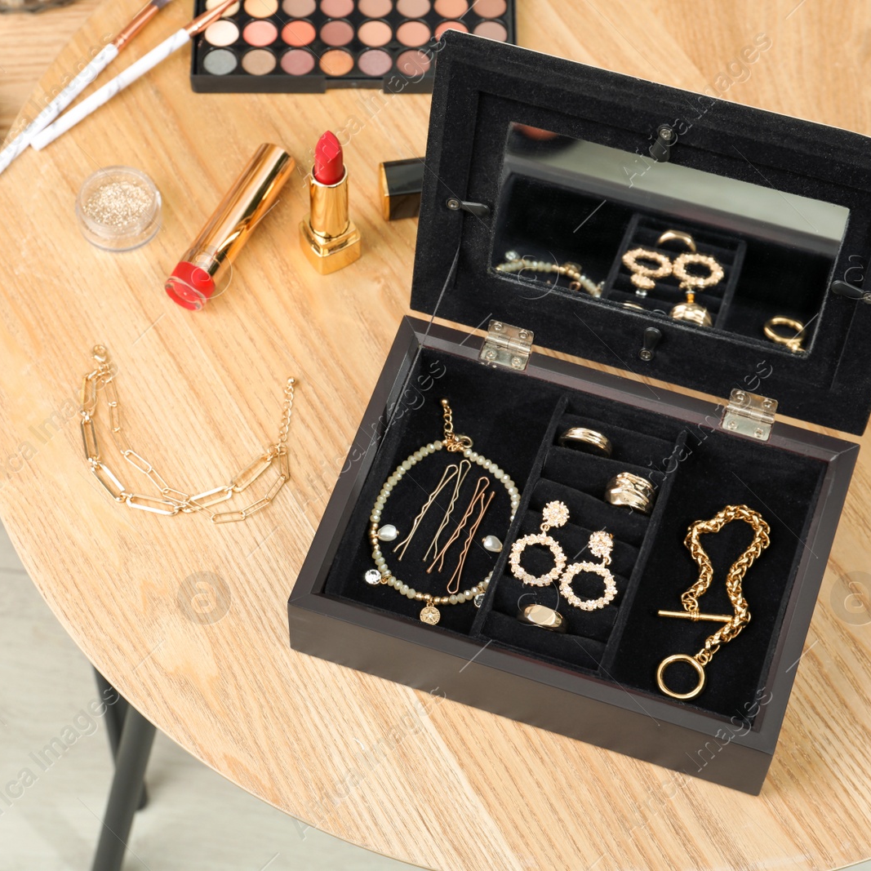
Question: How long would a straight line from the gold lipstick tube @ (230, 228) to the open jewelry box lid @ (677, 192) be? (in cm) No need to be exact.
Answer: ~20 cm

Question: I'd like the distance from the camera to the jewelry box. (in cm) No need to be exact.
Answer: ~78 cm

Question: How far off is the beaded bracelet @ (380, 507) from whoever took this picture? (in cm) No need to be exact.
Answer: ~76 cm

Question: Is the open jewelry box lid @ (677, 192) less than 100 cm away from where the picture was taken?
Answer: yes

